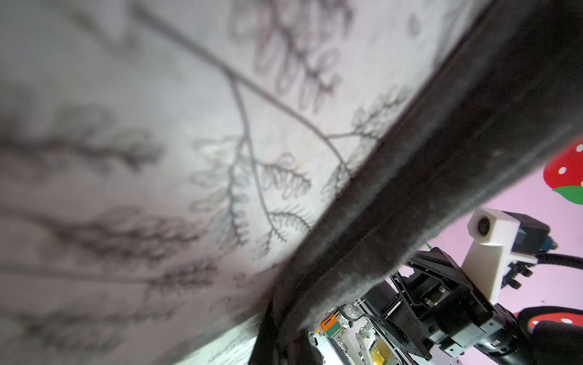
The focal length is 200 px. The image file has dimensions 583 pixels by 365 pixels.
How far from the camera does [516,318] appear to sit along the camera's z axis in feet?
0.719

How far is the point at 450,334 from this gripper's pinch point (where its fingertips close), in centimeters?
21.1

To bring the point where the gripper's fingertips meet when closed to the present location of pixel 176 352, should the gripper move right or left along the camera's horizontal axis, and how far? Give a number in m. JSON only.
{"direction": "left", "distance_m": 0.031}

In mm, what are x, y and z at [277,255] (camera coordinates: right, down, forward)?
(-2, 18, 61)

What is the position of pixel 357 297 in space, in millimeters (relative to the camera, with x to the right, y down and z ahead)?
(25, 33, 69)

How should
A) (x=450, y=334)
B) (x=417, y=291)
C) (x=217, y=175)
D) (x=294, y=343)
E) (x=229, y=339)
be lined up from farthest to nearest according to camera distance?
1. (x=417, y=291)
2. (x=450, y=334)
3. (x=229, y=339)
4. (x=294, y=343)
5. (x=217, y=175)

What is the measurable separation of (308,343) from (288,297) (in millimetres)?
16

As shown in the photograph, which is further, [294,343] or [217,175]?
[294,343]

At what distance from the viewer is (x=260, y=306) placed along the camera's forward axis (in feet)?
0.279

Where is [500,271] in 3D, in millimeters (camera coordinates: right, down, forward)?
(198, 68, 185)

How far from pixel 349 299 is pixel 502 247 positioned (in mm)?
208

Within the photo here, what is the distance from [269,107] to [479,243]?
9.97 inches

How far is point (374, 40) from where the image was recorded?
0.035 metres

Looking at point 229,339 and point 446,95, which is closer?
point 446,95

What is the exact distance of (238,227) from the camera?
0.138 feet

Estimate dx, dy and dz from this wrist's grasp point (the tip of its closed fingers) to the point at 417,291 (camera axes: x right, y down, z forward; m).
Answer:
(0.150, 0.053, 0.132)

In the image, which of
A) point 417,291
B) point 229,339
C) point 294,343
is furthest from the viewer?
point 417,291

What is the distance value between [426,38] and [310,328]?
83mm

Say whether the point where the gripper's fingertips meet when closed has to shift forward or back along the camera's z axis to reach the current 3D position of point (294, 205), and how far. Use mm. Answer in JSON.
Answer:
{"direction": "back", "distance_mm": 46}

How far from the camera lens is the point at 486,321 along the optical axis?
0.626ft

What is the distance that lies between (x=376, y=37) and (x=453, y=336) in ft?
0.890

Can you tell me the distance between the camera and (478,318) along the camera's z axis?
0.641ft

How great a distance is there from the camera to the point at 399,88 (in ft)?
0.136

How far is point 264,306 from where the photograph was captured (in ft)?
0.294

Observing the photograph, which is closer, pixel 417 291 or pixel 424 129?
pixel 424 129

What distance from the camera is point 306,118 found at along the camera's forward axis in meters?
0.036

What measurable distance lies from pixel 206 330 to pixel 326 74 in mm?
74
